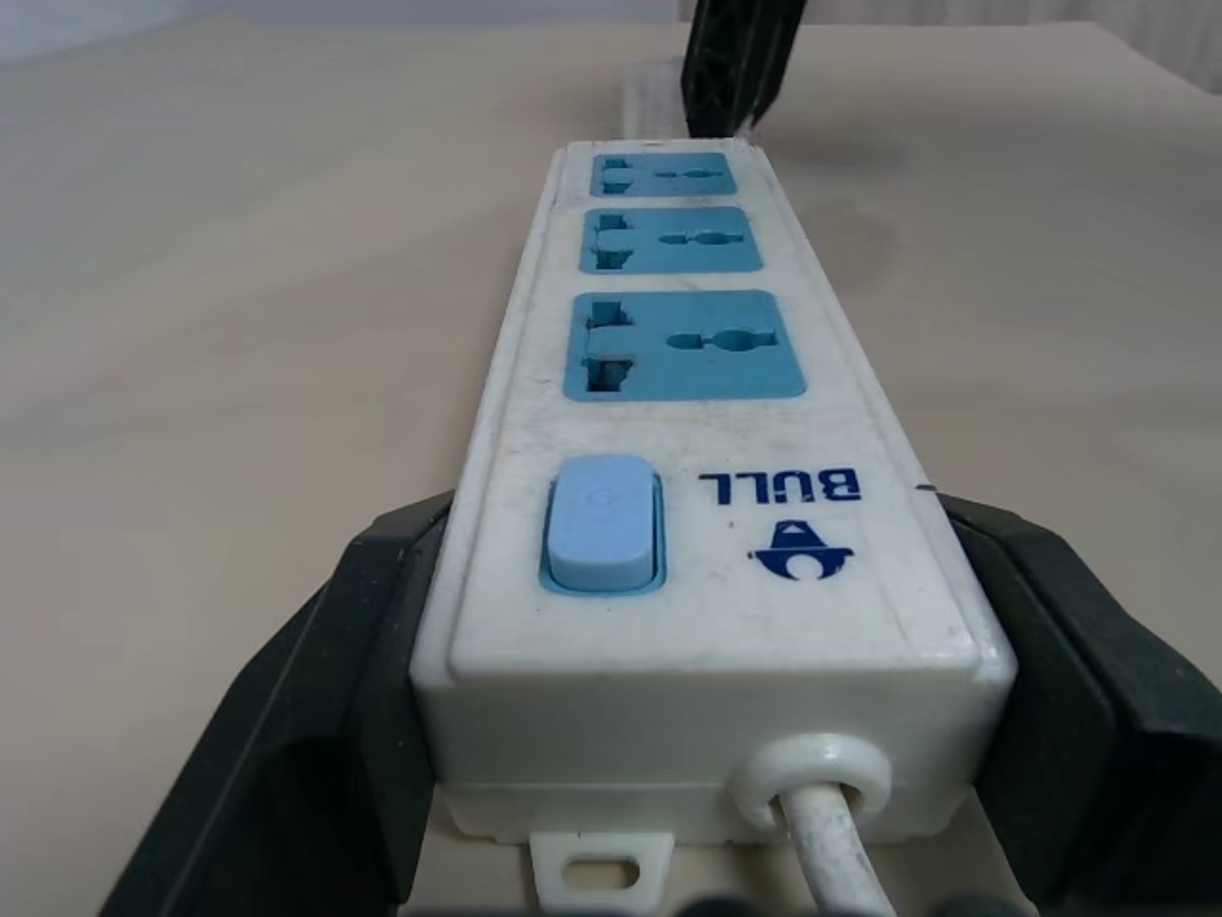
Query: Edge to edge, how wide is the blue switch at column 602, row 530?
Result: 1.2 cm
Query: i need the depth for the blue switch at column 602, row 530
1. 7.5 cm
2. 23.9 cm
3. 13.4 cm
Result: 1
